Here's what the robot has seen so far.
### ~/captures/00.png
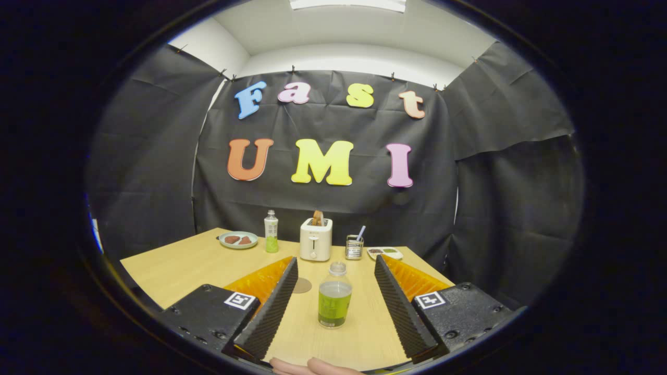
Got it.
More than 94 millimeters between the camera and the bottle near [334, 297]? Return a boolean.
true
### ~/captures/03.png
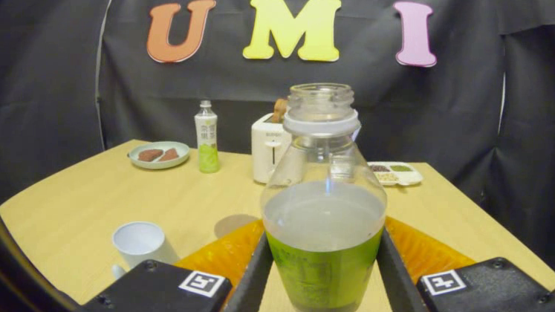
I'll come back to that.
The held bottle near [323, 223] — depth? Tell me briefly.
The held bottle near [323, 223] sits about 93 millimeters away.
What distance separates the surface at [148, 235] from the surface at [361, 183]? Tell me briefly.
It comes to 278 millimeters.
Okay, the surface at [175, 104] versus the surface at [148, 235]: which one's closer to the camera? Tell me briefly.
Pretty sure it's the surface at [148, 235].
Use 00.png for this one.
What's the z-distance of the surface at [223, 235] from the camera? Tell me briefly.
Depth: 658 millimeters.
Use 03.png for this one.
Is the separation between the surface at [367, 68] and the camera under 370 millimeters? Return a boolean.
false
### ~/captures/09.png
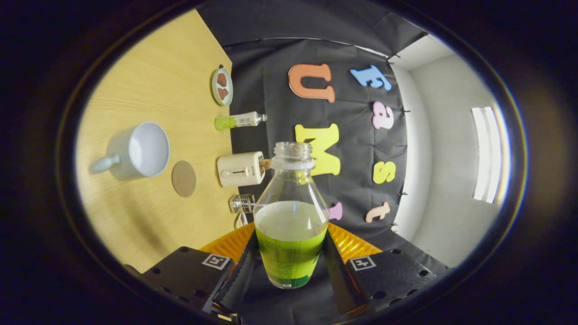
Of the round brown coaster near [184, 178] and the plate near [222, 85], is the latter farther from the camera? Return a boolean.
true
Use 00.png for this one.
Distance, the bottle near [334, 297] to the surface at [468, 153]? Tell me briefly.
~1075 millimeters
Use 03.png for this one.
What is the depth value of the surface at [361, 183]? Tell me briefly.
Roughly 97 millimeters from the viewpoint.
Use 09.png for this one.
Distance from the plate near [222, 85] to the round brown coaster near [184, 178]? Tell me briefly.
Close to 513 millimeters.
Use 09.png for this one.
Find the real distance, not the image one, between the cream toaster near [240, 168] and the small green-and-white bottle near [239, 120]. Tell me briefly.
Roughly 202 millimeters in a straight line.
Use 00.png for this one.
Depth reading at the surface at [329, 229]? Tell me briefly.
About 623 millimeters.
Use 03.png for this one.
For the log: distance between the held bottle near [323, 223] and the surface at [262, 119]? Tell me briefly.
About 534 millimeters apart.
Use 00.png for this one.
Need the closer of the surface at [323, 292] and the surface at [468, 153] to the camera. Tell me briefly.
Closer: the surface at [323, 292]
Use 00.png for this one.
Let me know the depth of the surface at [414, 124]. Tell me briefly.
I'd estimate 928 millimeters.
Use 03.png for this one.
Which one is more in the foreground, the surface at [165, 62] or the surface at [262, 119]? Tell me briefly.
the surface at [262, 119]
